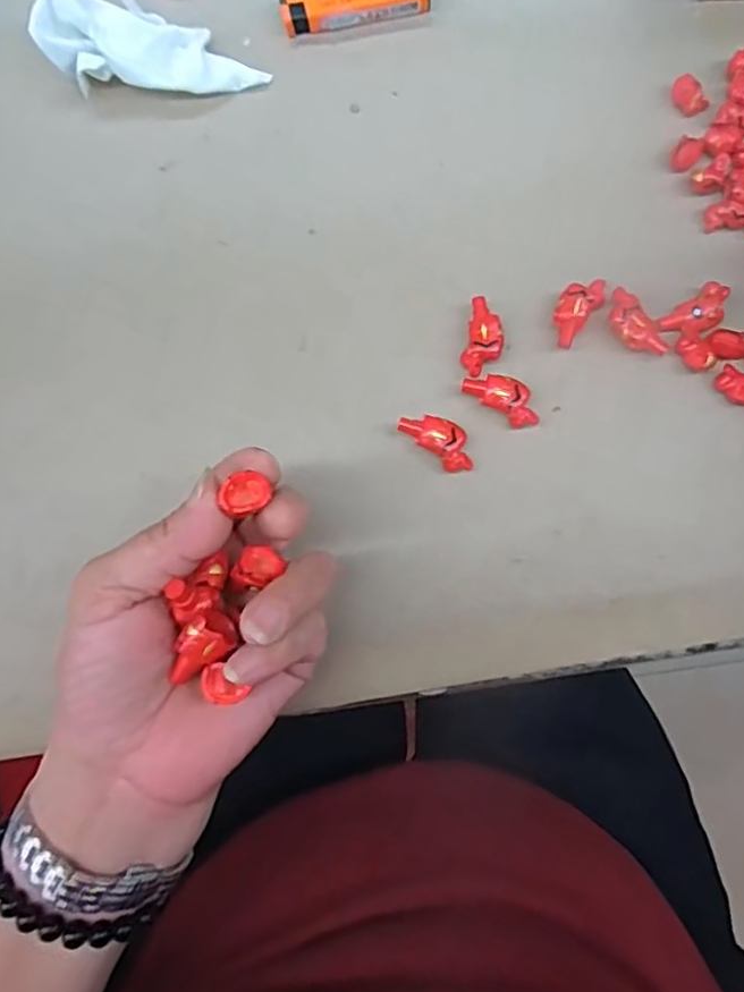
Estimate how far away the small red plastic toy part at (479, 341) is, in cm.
32.2
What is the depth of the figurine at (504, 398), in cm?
31.7
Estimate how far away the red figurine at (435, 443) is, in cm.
31.1
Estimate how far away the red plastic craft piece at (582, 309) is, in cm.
32.7
